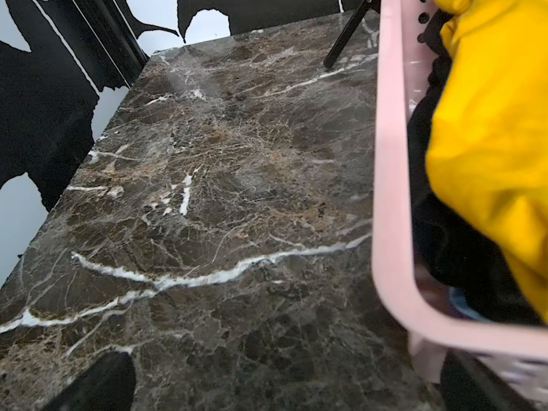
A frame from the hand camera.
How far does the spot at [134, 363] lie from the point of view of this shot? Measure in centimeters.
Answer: About 18.5 cm.
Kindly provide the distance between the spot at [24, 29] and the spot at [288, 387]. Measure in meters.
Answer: Around 0.393 m, point to point.
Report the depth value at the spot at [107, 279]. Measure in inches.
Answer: 8.8 in, roughly.
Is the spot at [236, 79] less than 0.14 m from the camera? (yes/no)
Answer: no
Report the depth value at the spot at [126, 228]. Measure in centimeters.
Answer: Somewhere near 25.0 cm.
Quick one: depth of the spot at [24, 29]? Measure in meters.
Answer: 0.323 m.
